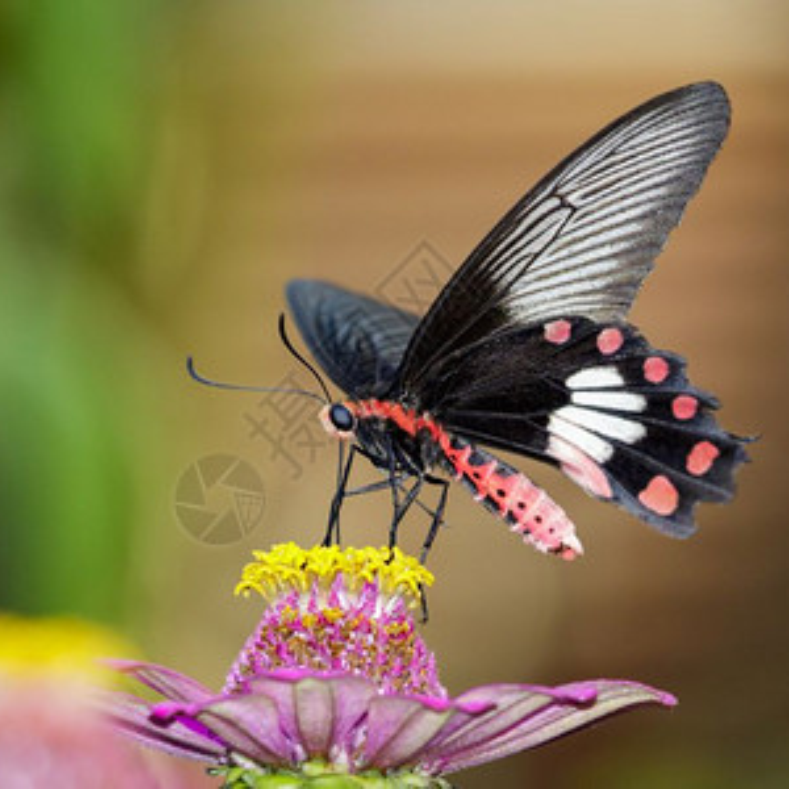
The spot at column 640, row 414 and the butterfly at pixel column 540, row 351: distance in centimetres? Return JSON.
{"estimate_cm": 1.6}
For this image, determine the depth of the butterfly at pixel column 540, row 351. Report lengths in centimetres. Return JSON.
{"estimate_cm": 26.8}
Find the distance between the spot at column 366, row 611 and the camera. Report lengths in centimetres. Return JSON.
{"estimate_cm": 24.8}
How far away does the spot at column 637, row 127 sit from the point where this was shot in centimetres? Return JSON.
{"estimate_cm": 25.1}
